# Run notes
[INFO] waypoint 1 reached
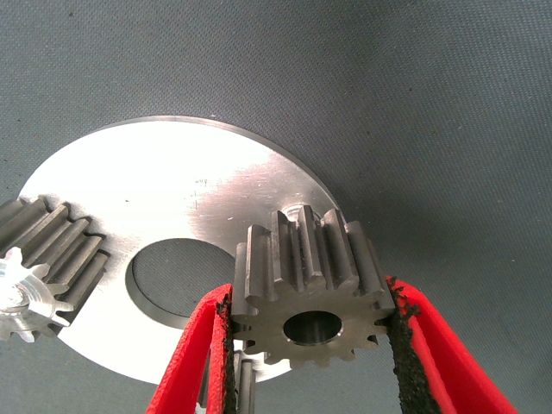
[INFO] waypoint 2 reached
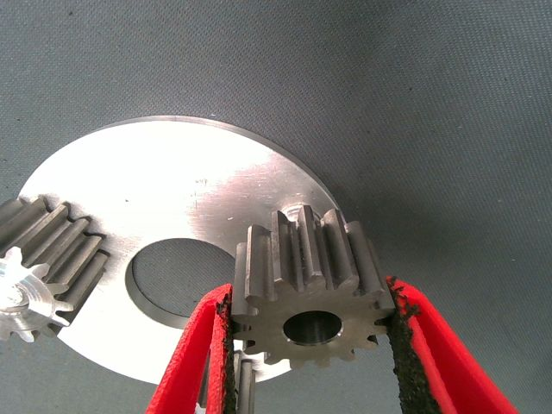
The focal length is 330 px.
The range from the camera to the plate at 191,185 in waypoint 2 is 11.2 cm.
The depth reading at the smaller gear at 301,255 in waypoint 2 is 8.2 cm.
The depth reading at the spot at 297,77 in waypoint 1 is 10.3 cm.
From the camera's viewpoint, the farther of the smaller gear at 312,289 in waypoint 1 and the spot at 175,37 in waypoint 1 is the spot at 175,37 in waypoint 1.
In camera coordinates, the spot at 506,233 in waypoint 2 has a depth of 13.4 cm.
